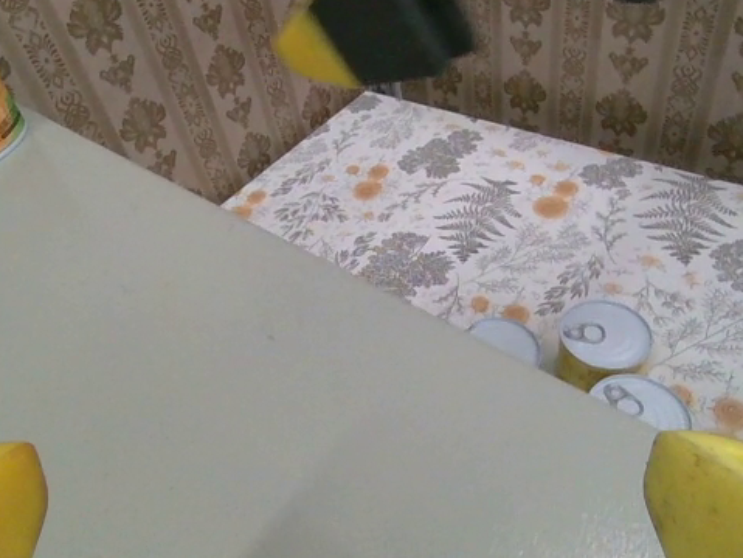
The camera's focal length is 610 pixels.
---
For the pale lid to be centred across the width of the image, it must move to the left.
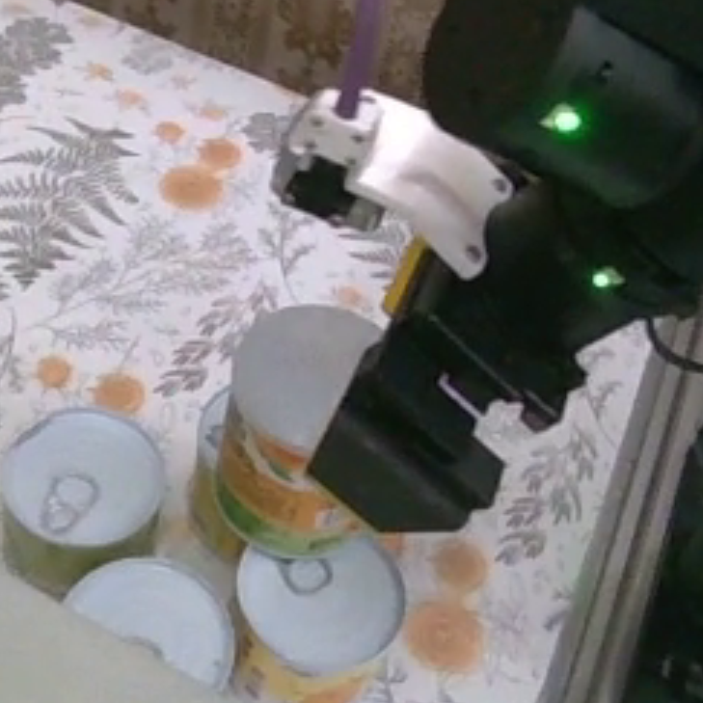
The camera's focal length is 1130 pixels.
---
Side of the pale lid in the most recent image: left.
